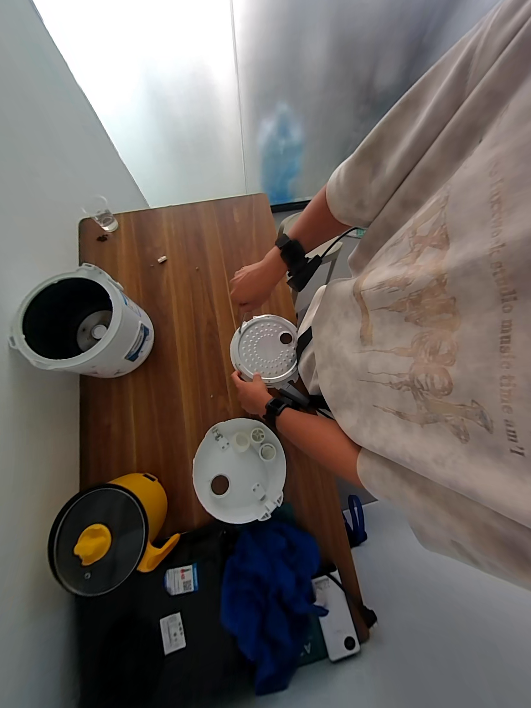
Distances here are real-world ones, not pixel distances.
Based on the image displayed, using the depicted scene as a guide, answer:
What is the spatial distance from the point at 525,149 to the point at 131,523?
30.40 inches

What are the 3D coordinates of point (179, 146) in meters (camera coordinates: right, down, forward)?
(-0.455, -1.099, 1.212)

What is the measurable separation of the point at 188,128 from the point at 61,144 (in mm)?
579

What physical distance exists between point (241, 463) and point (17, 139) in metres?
1.52

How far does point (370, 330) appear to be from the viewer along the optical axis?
0.935 ft

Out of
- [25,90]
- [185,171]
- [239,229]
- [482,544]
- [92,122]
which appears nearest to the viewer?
[482,544]

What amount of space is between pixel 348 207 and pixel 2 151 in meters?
1.44

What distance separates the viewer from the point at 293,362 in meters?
0.61

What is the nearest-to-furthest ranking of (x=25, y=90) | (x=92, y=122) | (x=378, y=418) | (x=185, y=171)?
(x=378, y=418), (x=25, y=90), (x=92, y=122), (x=185, y=171)

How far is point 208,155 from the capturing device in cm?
128.2

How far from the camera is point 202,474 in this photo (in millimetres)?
504

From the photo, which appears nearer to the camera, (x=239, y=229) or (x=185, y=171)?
(x=239, y=229)

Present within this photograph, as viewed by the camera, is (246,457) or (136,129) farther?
(136,129)

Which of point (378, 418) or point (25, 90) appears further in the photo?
point (25, 90)

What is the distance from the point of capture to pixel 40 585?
0.45 meters

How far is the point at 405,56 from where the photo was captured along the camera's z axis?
989mm

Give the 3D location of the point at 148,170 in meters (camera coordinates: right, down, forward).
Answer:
(-0.648, -1.023, 1.273)

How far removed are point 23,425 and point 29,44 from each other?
132.7 cm

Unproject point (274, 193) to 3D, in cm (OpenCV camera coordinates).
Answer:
(5.8, -107.1, 153.2)

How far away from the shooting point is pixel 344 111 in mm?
1146

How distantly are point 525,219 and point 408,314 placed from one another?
0.10 meters

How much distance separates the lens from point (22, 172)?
989mm

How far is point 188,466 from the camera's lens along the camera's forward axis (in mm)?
565
